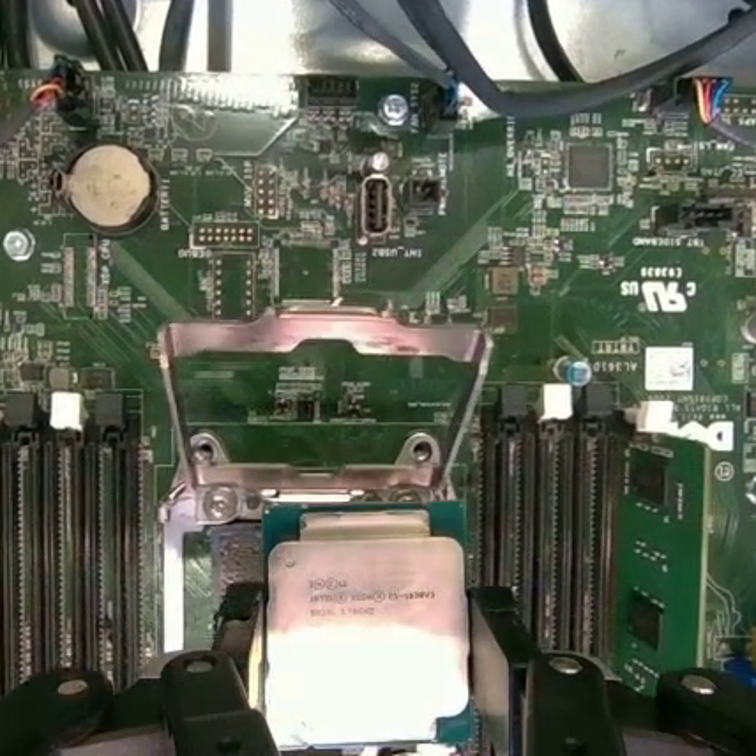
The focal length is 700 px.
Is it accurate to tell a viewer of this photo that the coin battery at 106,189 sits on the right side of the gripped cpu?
no
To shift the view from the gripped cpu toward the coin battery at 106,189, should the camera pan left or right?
left
